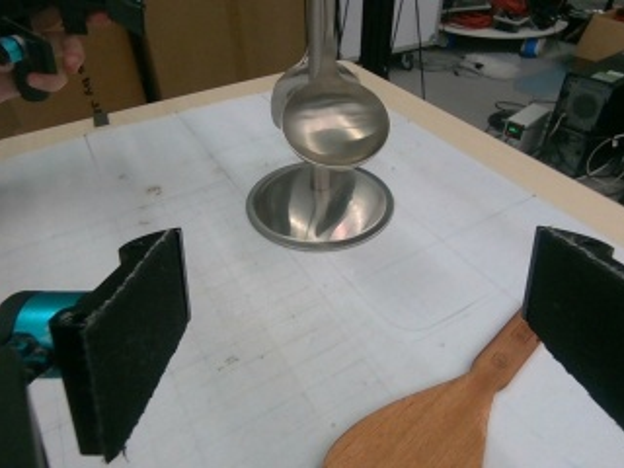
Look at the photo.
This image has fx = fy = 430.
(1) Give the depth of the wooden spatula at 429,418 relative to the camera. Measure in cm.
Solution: The camera is 25.5 cm from the wooden spatula at 429,418.
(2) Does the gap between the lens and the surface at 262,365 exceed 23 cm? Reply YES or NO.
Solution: YES
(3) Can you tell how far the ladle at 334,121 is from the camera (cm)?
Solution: The ladle at 334,121 sits about 27.9 cm away.
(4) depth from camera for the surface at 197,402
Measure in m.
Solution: It's roughly 0.274 m from the lens.
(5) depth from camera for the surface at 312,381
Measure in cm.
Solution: 28.3 cm, roughly.
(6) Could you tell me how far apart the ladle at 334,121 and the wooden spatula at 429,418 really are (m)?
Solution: Straight line: 0.195 m.
